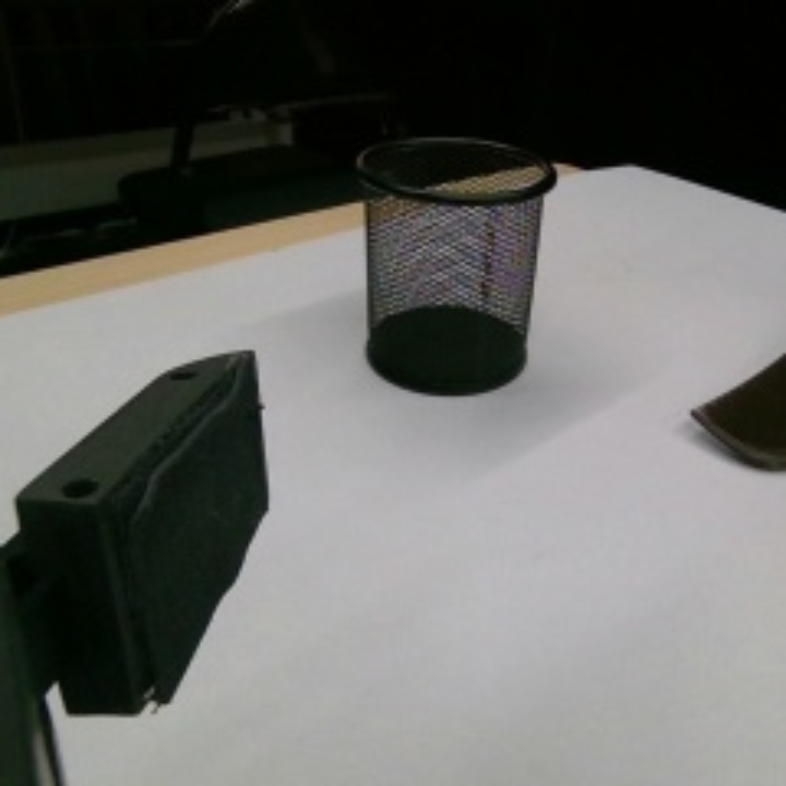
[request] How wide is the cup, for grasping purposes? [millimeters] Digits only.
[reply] 76
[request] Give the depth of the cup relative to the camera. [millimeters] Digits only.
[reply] 320
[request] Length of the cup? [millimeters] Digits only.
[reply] 127
